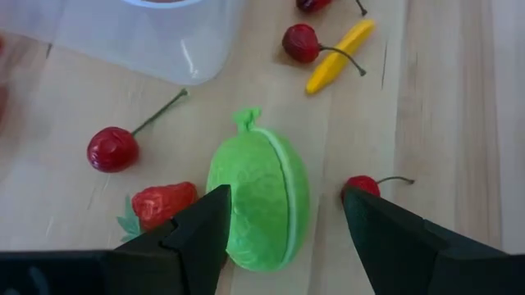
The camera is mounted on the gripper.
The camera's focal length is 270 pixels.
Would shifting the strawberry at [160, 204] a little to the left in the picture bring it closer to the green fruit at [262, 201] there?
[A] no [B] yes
[A] no
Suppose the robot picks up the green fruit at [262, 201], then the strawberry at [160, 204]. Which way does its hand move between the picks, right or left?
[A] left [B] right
[A] left
